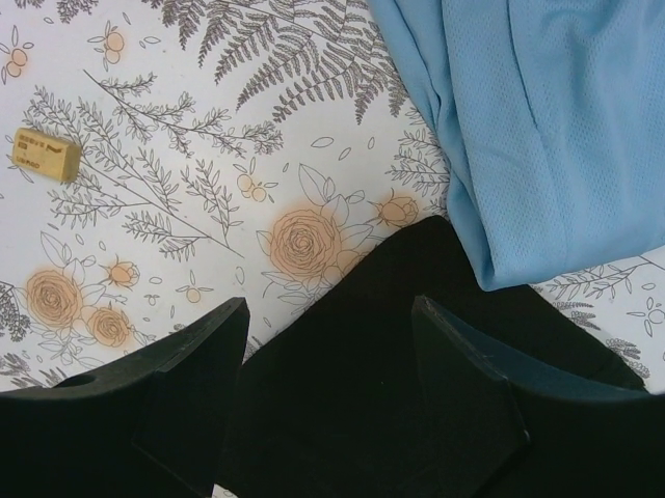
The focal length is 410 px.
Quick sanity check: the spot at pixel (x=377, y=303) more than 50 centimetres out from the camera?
No.
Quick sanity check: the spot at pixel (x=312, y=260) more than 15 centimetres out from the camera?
Yes.
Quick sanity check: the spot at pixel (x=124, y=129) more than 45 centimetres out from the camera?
No.
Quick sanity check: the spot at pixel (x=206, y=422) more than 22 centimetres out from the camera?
No.
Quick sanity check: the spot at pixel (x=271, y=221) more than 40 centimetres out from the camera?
No.
